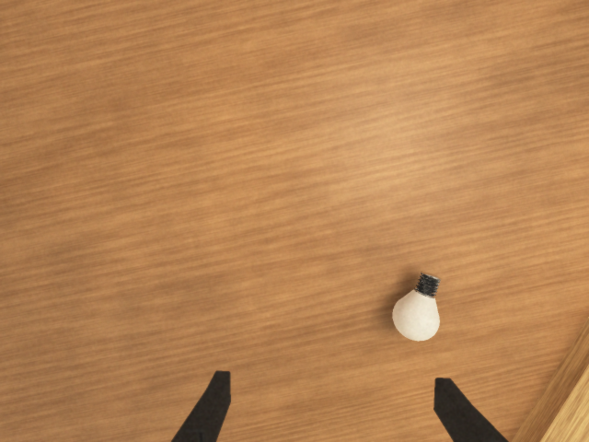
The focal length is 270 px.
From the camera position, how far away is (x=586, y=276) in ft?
0.656

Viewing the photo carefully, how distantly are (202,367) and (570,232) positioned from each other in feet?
0.942

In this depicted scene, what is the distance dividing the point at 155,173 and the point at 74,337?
0.138 metres

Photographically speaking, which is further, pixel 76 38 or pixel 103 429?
pixel 103 429

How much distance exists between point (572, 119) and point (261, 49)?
0.725 ft

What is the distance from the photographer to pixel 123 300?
202mm

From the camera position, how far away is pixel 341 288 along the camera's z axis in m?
0.201

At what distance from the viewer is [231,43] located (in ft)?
0.611

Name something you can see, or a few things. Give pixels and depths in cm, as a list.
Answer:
- bulb [419,309]: 17.6 cm

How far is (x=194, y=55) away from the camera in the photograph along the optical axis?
0.187 metres

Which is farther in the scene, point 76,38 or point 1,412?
point 1,412

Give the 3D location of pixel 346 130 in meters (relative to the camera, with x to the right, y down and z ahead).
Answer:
(0.036, -0.063, 0.191)

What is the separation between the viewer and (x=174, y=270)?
0.656 feet

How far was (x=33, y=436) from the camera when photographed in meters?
0.212

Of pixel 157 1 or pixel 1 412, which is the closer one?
pixel 157 1

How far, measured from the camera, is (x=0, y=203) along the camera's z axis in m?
0.196

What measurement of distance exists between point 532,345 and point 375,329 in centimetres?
11.8

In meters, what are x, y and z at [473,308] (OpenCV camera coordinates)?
(0.132, 0.065, 0.202)
